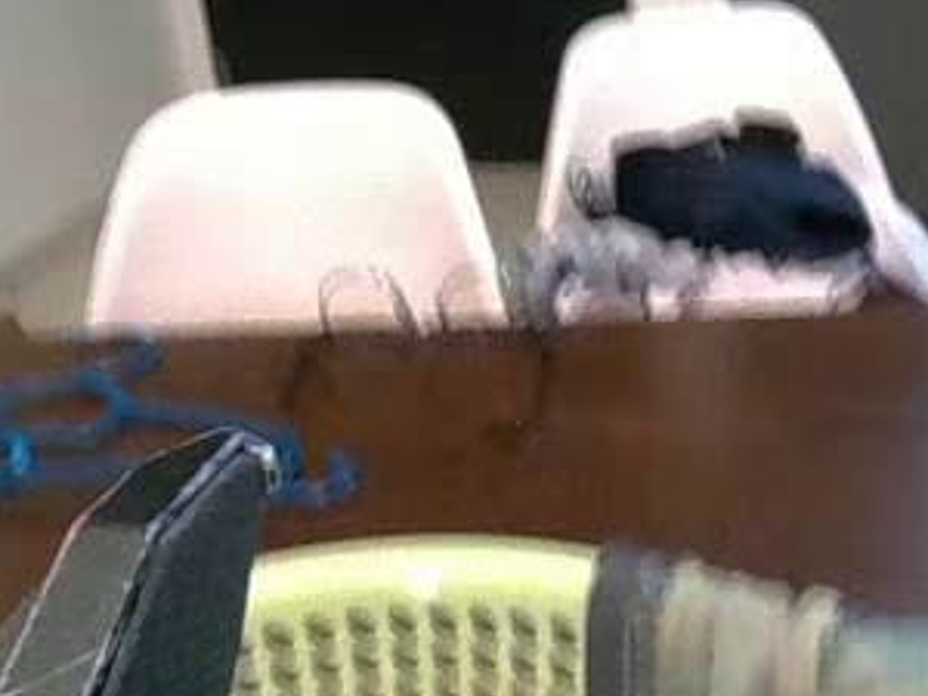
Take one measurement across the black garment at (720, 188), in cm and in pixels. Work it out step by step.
Real size: about 20.3 cm
Edge pixels: (614, 188), (849, 188)
Size in the image = 849 - 614 = 235 px
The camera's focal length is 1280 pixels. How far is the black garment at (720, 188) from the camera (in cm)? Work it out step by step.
Distance from the camera = focal length * real size / size in the image = 1280 * 20.3 / 235 = 110.6 cm
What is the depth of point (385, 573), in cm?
35.4
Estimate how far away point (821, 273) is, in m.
1.035
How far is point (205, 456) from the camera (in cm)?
10.1
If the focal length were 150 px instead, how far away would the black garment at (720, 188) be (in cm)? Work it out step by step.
Distance from the camera = focal length * real size / size in the image = 150 * 20.3 / 235 = 13.0 cm
